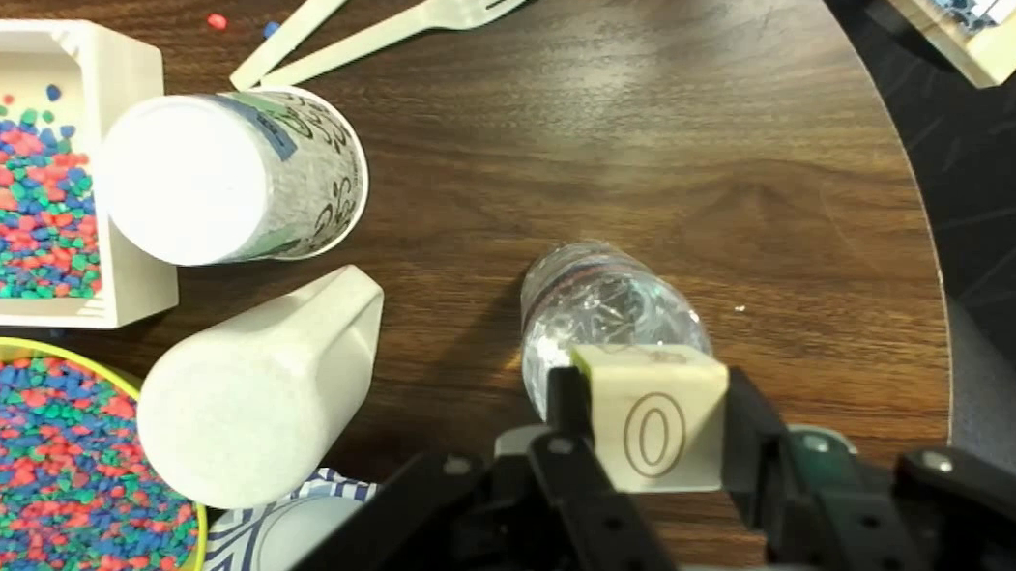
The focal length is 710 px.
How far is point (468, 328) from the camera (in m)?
0.39
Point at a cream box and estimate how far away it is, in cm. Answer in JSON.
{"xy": [130, 84], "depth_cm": 33.2}
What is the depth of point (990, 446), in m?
1.17
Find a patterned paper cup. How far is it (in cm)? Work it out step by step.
Pixel: (304, 181)
Endpoints: (228, 92), (237, 262)
Apparent span = √((237 - 228)² + (262 - 92)²) = 170 px
Physical span ≈ 6.5 cm
Depth = focal length × physical span / apparent span = 710 × 6.5 / 170 = 27.1 cm
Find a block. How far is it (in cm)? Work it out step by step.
Pixel: (659, 432)
Endpoints: (650, 345), (650, 492)
Apparent span = 492 - 345 = 147 px
Physical span ≈ 3.5 cm
Depth = focal length × physical span / apparent span = 710 × 3.5 / 147 = 16.9 cm
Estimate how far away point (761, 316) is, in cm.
39.0
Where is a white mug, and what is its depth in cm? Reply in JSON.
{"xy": [230, 414], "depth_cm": 29.1}
